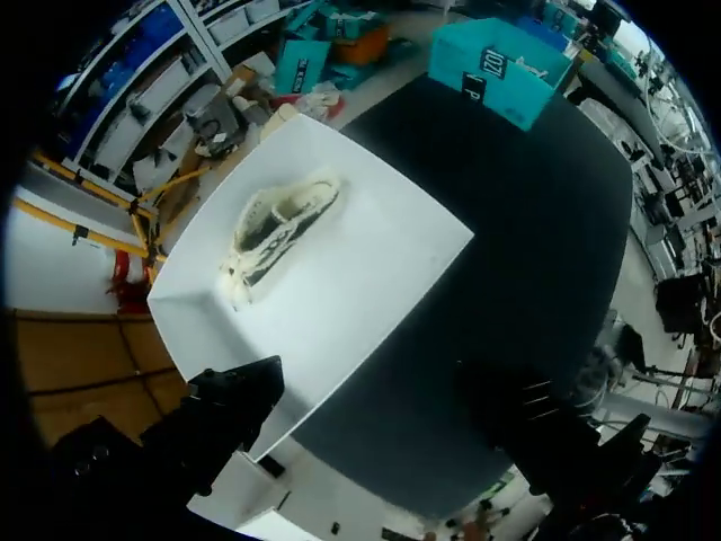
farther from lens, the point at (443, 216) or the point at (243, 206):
the point at (243, 206)
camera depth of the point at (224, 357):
337 millimeters
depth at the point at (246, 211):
306 millimeters
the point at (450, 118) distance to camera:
405 millimeters
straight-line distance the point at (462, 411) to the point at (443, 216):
303 millimeters
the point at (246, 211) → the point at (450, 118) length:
441 millimeters
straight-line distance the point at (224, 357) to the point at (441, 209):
396 millimeters
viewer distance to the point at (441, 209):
239 millimeters
